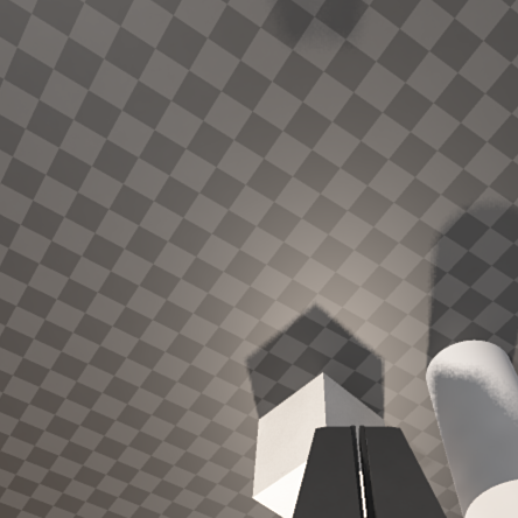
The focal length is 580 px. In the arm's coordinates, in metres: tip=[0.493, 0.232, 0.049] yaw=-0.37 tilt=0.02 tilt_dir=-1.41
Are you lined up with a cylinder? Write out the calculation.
Cylinder: pixel (494, 436)
Spot straight below the gripper: (337, 260)
Offset right in the image ~ 0.042 m
Offset up in the image ~ -0.034 m
Image right, in the arm's axes = (cos(yaw), sin(yaw)) = (cos(-0.37), sin(-0.37)) = (0.932, -0.362)
Image up, in the arm's axes = (-sin(yaw), cos(yaw)) = (0.362, 0.932)
Move = offset right * image right + offset up * image up = 0.042 * (0.932, -0.362) + (-0.034) * (0.362, 0.932) = (0.027, -0.047) m
New position = tip + move = (0.493, 0.232) + (0.027, -0.047) = (0.520, 0.185) m
Distance to move = sqrt(0.027**2 + (-0.047)**2) = 0.054 m
Lined up (within 0.02 m)? 0.054 >= 0.02, so no
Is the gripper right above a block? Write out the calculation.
Block: pixel (295, 438)
Spot straight below the gripper: (337, 260)
Offset right in the image ~ -0.015 m
Offset up in the image ~ -0.056 m
Image right, in the arm's axes = (cos(yaw), sin(yaw)) = (cos(-0.37), sin(-0.37)) = (0.932, -0.362)
Image up, in the arm's axes = (-sin(yaw), cos(yaw)) = (0.362, 0.932)
Move = offset right * image right + offset up * image up = -0.015 * (0.932, -0.362) + (-0.056) * (0.362, 0.932) = (-0.034, -0.047) m
New position = tip + move = (0.493, 0.232) + (-0.034, -0.047) = (0.459, 0.185) m
Distance to move = sqrt((-0.034)**2 + (-0.047)**2) = 0.058 m
Lined up (within 0.02 m)? 0.058 >= 0.02, so no
